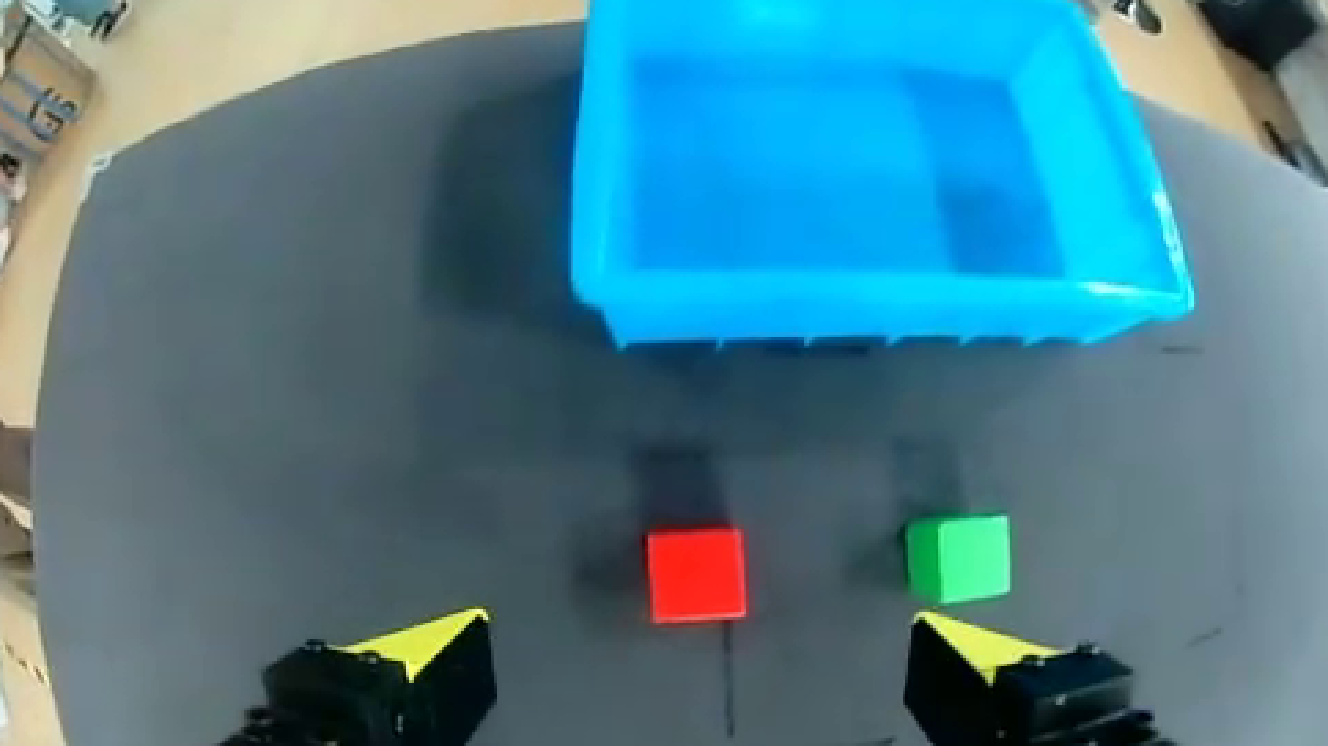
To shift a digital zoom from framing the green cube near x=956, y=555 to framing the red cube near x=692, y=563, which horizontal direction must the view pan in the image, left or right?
left
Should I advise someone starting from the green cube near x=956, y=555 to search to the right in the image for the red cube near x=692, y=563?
no
